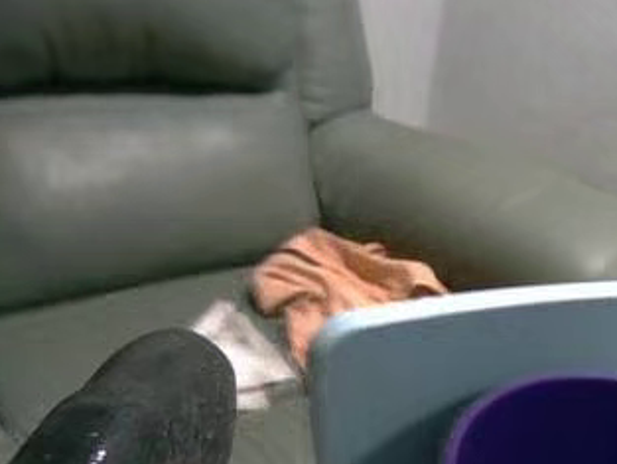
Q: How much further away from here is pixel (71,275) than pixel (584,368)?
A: 369 mm.
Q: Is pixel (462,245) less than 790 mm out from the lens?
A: No.
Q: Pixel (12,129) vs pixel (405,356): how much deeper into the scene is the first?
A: 444 mm.
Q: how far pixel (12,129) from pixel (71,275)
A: 183 mm.
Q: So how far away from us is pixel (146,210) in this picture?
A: 1052 mm.
